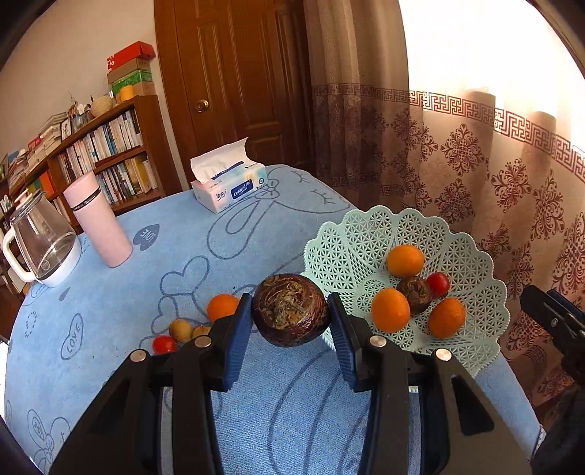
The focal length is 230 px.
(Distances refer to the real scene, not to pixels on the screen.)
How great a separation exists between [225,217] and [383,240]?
0.251 metres

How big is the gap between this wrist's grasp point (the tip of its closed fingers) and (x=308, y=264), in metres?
0.075

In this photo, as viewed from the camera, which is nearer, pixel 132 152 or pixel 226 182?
pixel 226 182

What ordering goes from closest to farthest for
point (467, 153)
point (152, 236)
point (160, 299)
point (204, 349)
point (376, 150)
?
point (204, 349), point (160, 299), point (152, 236), point (467, 153), point (376, 150)

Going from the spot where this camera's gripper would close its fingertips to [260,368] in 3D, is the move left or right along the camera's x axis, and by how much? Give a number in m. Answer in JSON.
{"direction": "left", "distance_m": 0.026}

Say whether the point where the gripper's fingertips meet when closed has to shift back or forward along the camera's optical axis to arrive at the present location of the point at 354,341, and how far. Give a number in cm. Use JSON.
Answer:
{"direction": "back", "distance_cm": 5.2}

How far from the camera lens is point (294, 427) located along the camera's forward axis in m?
0.132

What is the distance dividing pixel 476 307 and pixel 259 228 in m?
0.303

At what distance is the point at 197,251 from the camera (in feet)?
1.004

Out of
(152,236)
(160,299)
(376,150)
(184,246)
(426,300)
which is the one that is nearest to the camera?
(426,300)

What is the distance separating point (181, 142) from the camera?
1092mm

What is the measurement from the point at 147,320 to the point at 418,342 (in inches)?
11.76

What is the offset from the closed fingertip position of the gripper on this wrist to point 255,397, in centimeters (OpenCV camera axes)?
(-2.9, 9.8, 2.5)

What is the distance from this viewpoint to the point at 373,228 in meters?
0.261

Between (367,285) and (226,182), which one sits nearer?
(367,285)

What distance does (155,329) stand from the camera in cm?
21.1

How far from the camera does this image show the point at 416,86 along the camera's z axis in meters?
0.460

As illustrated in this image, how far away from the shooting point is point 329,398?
5.89 inches

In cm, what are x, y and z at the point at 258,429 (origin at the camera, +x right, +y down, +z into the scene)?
(-2.6, 15.2, 13.3)

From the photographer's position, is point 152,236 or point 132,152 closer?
point 152,236

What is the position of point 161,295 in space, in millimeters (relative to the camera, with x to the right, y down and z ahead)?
(-166, 71, 249)

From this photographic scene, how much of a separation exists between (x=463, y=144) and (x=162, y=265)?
724 millimetres

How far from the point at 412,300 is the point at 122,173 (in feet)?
4.512

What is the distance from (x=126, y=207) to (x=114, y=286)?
1.046 m

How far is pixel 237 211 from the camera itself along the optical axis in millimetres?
377

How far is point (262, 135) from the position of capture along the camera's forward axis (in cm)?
115.4

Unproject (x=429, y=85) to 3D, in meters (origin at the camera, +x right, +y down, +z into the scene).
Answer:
(0.347, -0.388, 0.379)
